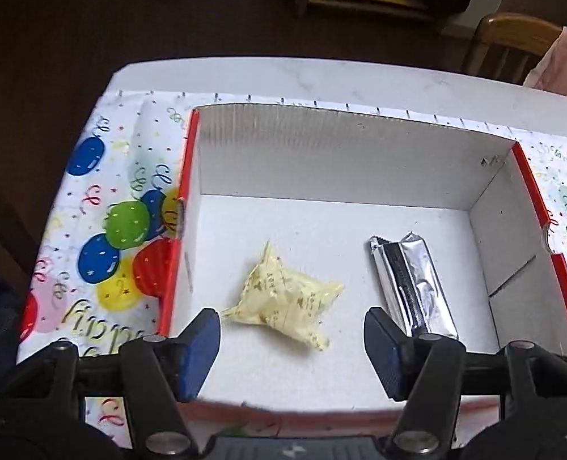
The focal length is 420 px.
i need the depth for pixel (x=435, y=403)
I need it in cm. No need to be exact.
It's about 7 centimetres away.
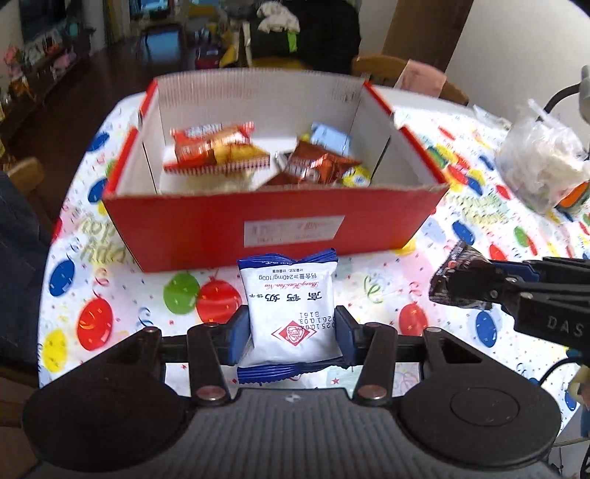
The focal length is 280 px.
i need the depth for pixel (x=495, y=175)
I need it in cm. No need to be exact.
It's about 45 centimetres away.
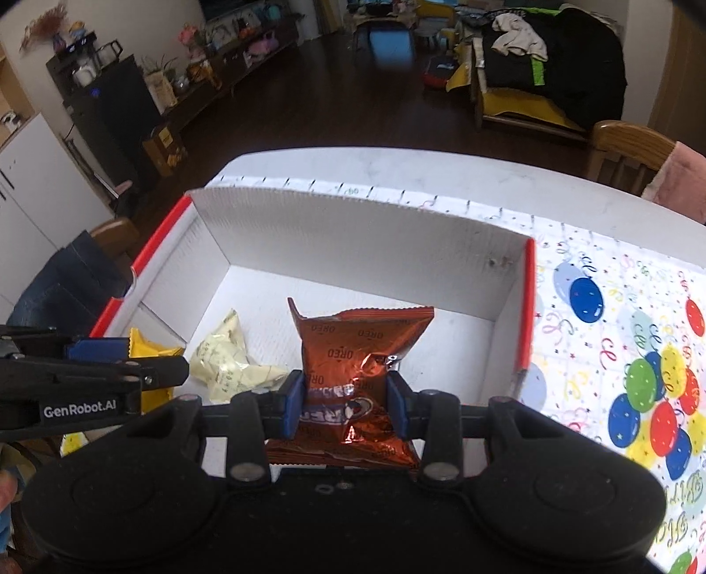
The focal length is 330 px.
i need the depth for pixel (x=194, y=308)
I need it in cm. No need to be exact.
It's about 30 centimetres away.
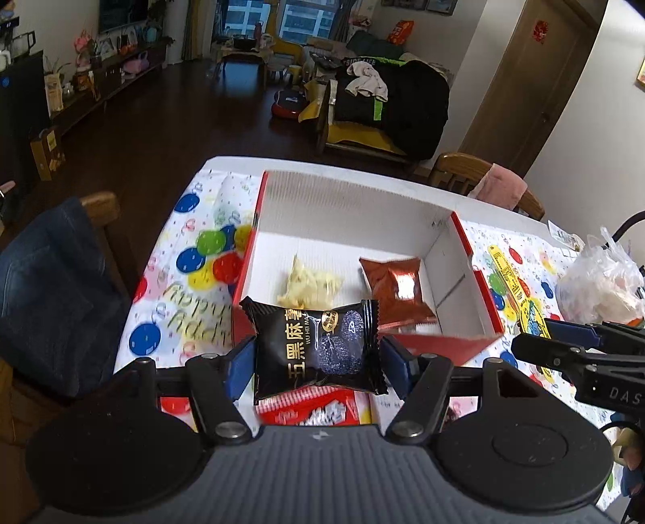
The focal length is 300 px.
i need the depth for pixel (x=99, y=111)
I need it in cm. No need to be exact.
It's about 205 centimetres away.
